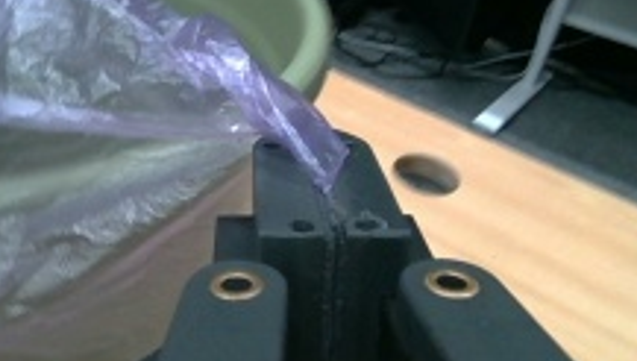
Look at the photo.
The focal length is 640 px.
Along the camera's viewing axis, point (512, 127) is 73 inches out.
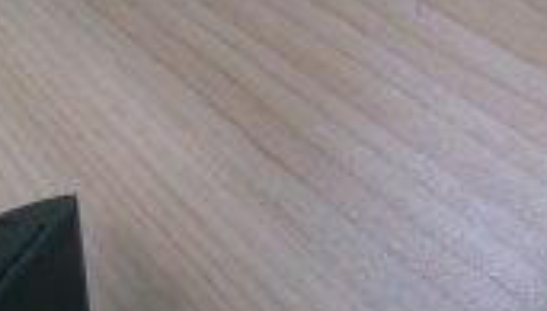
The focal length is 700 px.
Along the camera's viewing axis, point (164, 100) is 5 inches out.
